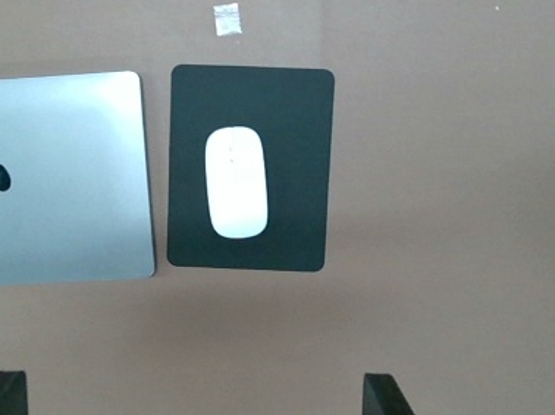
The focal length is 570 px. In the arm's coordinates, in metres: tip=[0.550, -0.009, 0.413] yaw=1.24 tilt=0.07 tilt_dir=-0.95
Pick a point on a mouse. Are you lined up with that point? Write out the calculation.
Mouse: at (235, 173)
Going straight down, the gripper lands at: (237, 177)
Offset right in the image ≈ -0.003 m
Offset up in the image ≈ 0.004 m
Image right, in the arm's axes = (cos(yaw), sin(yaw)) = (cos(1.24), sin(1.24)) = (0.325, 0.946)
Image up, in the arm's axes = (-sin(yaw), cos(yaw)) = (-0.946, 0.325)
Move = offset right · image right + offset up · image up = -0.003 · (0.325, 0.946) + 0.004 · (-0.946, 0.325) = (-0.005, -0.002) m
Target = tip + move = (0.550, -0.009) + (-0.005, -0.002) = (0.545, -0.011) m
Distance to move = √((-0.005)² + (-0.002)²) = 0.005 m
Lined up (within 0.02 m)? 0.005 < 0.02, so yes
